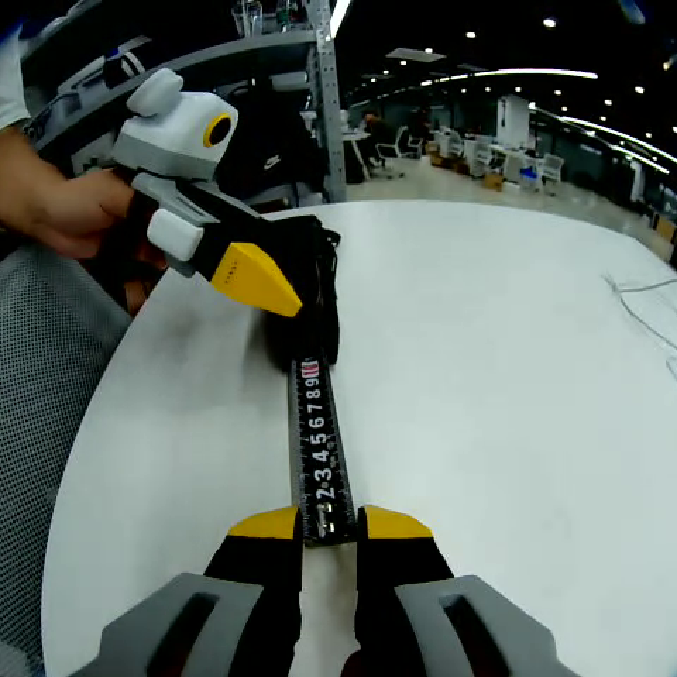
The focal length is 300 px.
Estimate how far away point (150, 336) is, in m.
0.233
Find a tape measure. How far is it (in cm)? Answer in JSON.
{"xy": [322, 497], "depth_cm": 11.4}
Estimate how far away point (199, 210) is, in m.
0.141
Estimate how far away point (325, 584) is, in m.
0.103
